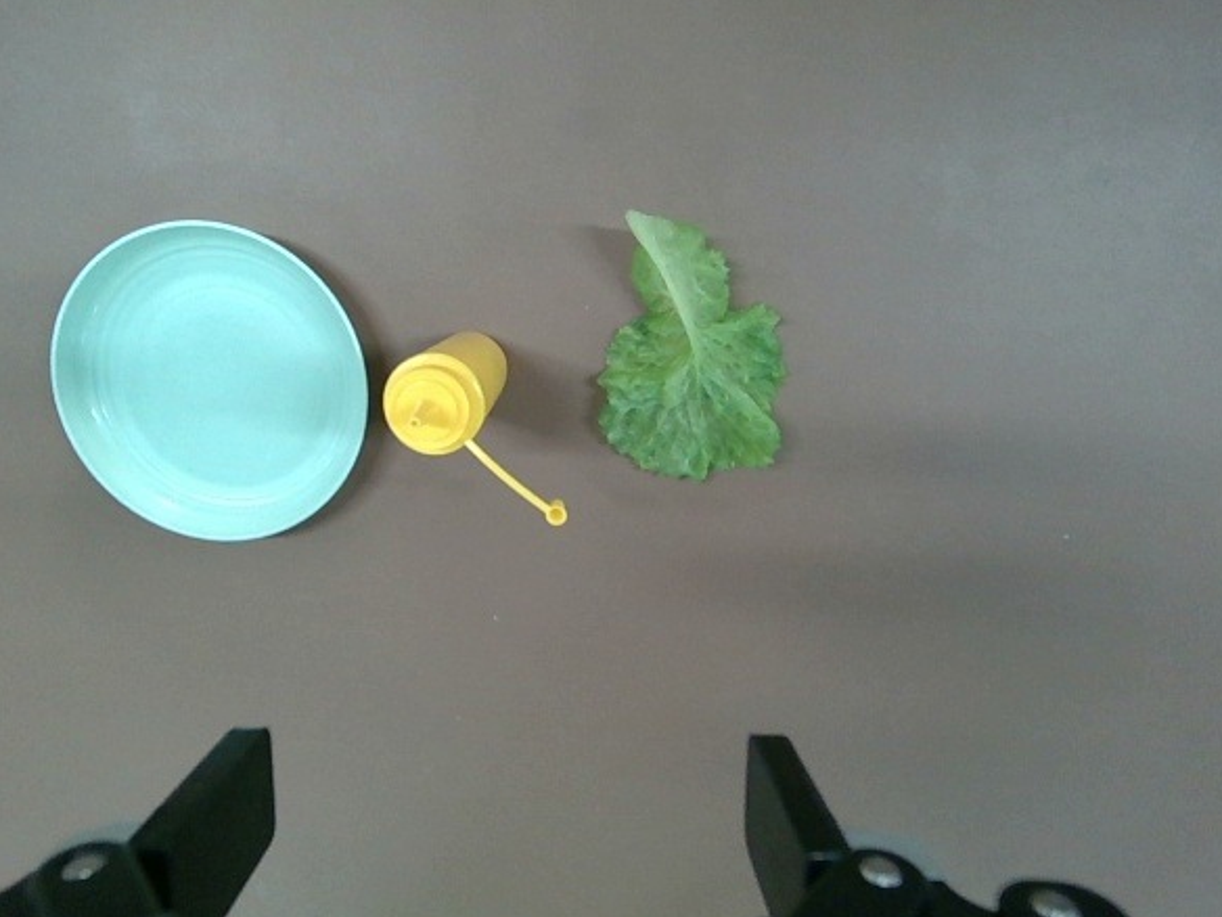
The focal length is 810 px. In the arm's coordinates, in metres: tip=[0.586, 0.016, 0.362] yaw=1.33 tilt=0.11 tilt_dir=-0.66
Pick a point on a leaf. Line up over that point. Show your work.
Leaf: at (693, 375)
Where the gripper would land: (572, 428)
Gap right in the image ≈ 0.075 m
Gap up in the image ≈ 0.036 m
Image right, in the arm's axes = (cos(yaw), sin(yaw)) = (cos(1.33), sin(1.33)) = (0.238, 0.971)
Image up, in the arm's axes = (-sin(yaw), cos(yaw)) = (-0.971, 0.238)
Move = gap right × image right + gap up × image up = 0.075 × (0.238, 0.971) + 0.036 × (-0.971, 0.238) = (-0.017, 0.081) m
New position = tip + move = (0.586, 0.016) + (-0.017, 0.081) = (0.569, 0.097) m
Length of the move = √((-0.017)² + 0.081²) = 0.083 m
Lined up before moving (within 0.02 m)? 0.083 ≥ 0.02, so no
